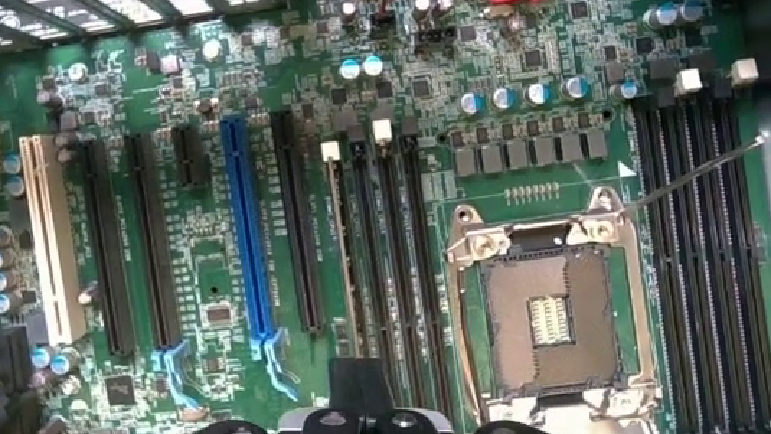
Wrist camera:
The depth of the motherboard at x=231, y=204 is 9.4 inches.
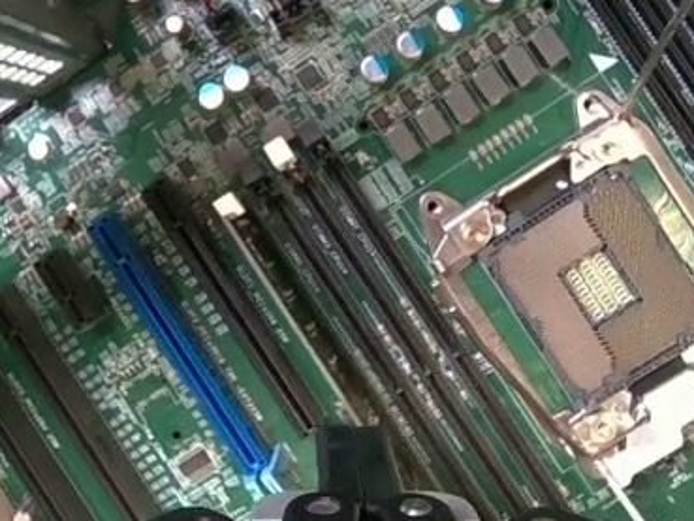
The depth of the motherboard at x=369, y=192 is 9.0 inches.
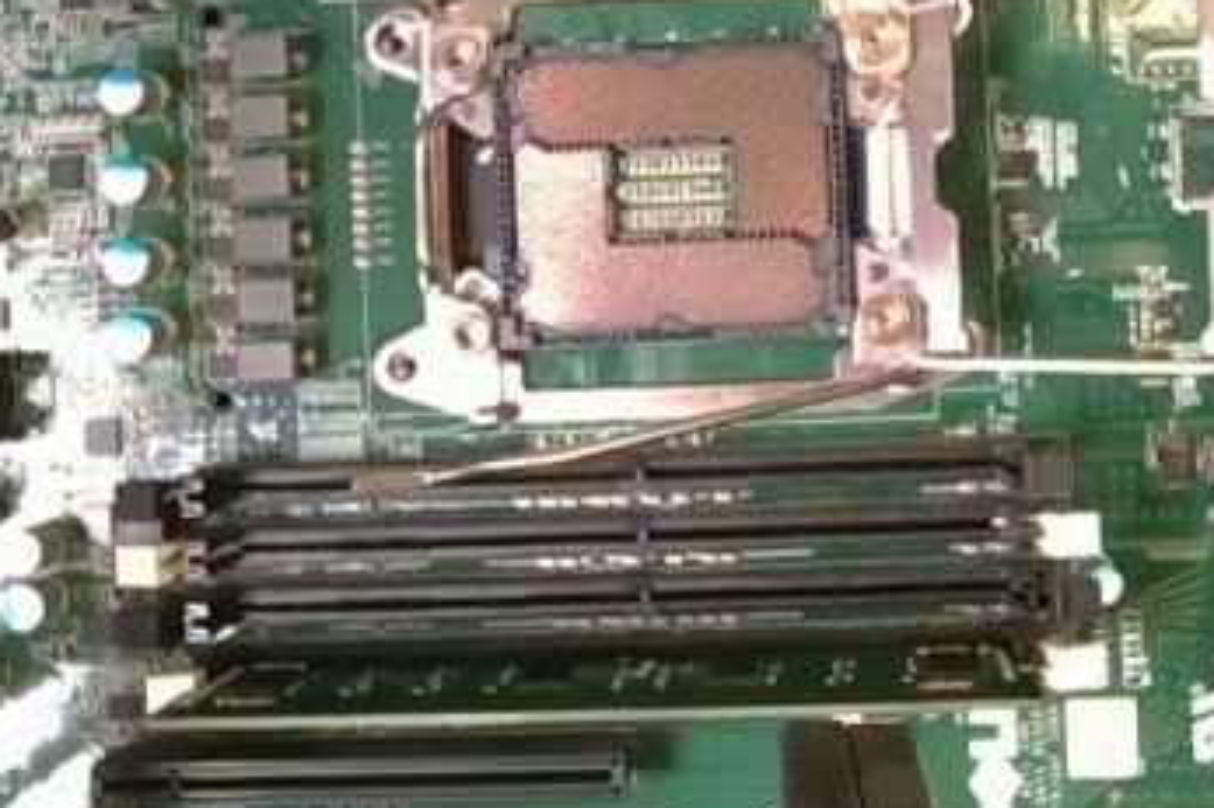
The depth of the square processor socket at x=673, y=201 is 9.2 inches.
